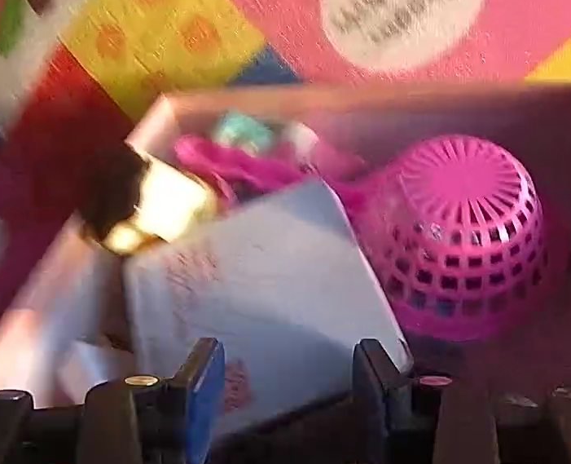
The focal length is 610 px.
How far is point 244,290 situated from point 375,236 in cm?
4.6

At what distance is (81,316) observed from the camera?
8.68 inches

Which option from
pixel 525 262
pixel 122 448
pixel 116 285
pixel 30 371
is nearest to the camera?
pixel 122 448

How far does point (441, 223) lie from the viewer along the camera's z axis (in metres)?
0.176

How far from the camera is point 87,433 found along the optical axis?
0.255ft

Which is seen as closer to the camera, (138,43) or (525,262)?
(525,262)

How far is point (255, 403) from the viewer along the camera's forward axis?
16.8 cm

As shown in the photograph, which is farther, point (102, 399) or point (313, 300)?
point (313, 300)

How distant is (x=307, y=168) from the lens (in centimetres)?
24.1

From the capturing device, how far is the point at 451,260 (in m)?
0.177

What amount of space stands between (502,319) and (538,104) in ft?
0.275

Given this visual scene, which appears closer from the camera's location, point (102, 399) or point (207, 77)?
point (102, 399)

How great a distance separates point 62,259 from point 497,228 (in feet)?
0.511

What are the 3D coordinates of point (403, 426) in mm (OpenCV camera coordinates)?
(19, 32, 95)

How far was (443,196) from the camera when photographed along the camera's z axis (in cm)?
18.0

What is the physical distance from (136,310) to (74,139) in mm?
202

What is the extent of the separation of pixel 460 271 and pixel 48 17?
299mm

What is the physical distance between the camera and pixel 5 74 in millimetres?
373

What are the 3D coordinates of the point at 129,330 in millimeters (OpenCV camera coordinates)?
(-60, 38, 226)

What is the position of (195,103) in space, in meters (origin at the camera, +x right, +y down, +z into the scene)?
(-0.041, -0.059, 0.274)

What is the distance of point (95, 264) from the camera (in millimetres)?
227

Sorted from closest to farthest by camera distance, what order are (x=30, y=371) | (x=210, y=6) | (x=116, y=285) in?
1. (x=30, y=371)
2. (x=116, y=285)
3. (x=210, y=6)

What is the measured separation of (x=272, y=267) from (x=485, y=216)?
70mm
